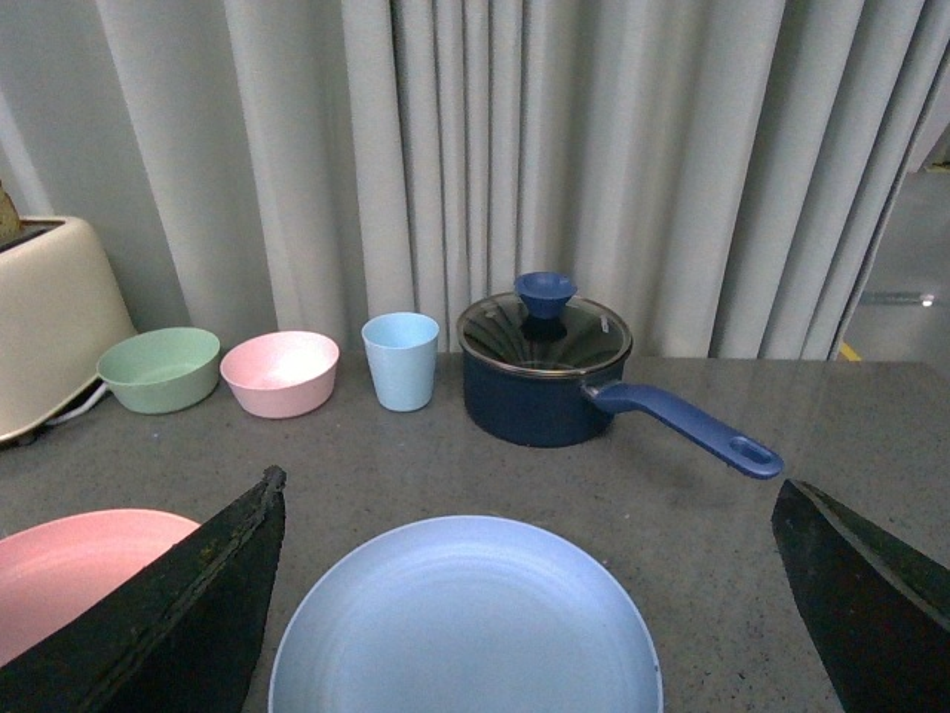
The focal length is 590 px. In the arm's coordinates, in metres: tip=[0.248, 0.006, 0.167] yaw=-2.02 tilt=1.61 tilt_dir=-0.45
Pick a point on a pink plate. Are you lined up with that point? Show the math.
Pink plate: pixel (61, 565)
Spot straight below the gripper: below the image
Offset right in the image ≈ -0.307 m
Offset up in the image ≈ 0.218 m
Image right, in the arm's axes = (cos(yaw), sin(yaw)) = (cos(-2.02), sin(-2.02)) = (-0.434, -0.901)
Image up, in the arm's axes = (-sin(yaw), cos(yaw)) = (0.901, -0.434)
Move = offset right × image right + offset up × image up = -0.307 × (-0.434, -0.901) + 0.218 × (0.901, -0.434) = (0.330, 0.182) m
Target = tip + move = (0.248, 0.006) + (0.330, 0.182) = (0.578, 0.188) m
Distance to move = √(0.330² + 0.182²) = 0.377 m
Lined up (within 0.02 m)? 0.377 ≥ 0.02, so no
